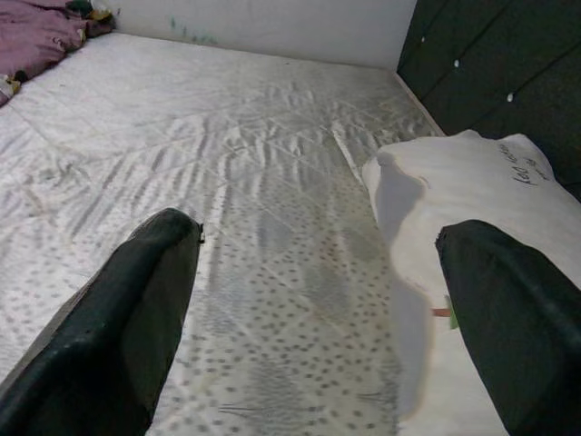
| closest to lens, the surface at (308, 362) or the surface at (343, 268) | the surface at (308, 362) |
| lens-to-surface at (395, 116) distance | 106.9 centimeters |
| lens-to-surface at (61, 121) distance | 79.5 centimeters |
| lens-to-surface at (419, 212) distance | 51.2 centimeters |
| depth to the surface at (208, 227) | 60.3 centimeters |
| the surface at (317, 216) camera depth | 67.0 centimeters |
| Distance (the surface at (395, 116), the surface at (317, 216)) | 55.5 centimeters |
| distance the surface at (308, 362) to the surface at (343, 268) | 17.5 centimeters |
